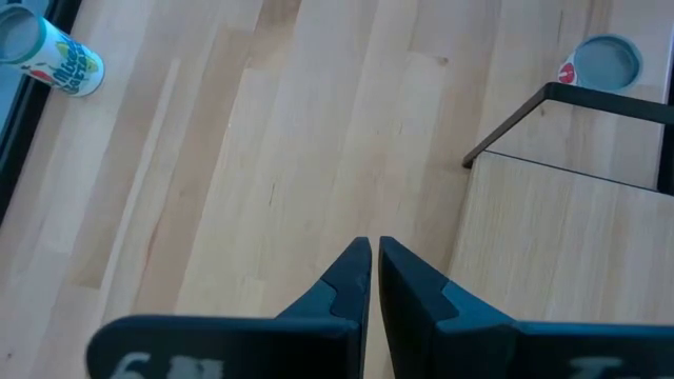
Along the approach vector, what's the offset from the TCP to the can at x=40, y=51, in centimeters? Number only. 28.1
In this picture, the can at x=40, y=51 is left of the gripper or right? left
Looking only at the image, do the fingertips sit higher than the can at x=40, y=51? no
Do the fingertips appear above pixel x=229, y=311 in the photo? yes
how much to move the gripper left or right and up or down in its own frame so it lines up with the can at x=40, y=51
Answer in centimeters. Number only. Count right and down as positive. [-32.2, -7.4]
